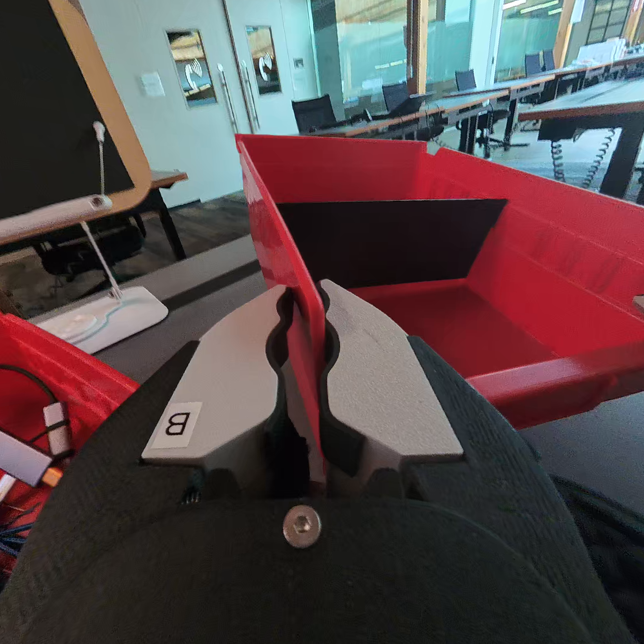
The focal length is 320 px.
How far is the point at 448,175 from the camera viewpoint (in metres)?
0.32

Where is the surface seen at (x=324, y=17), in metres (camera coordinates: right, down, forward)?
(0.023, -4.465, 4.429)

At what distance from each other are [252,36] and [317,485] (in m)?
5.78

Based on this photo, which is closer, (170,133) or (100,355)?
(100,355)

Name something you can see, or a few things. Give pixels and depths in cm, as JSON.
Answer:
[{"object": "grey table", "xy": [197, 311], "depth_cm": 43.4}, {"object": "empty red bin", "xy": [499, 323], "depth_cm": 26.1}, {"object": "small silver adapter", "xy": [57, 427], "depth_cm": 25.1}, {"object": "black divider", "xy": [377, 242], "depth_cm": 24.8}]

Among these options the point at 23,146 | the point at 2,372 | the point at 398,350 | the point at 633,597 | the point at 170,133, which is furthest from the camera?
the point at 170,133

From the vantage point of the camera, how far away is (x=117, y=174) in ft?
1.20

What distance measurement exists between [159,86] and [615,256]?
5021 mm

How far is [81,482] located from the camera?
0.196 feet

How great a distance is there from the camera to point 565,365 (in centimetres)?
14.9

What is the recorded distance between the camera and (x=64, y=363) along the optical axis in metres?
0.22

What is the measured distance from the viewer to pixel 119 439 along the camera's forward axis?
0.07 metres

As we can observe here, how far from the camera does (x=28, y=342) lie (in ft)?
0.83

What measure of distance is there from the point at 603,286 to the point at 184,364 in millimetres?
245

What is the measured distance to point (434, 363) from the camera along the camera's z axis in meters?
0.09

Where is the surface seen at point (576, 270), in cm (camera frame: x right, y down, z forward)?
(16.8, -3.5, 21.9)

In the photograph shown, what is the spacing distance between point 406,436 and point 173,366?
2.56 inches
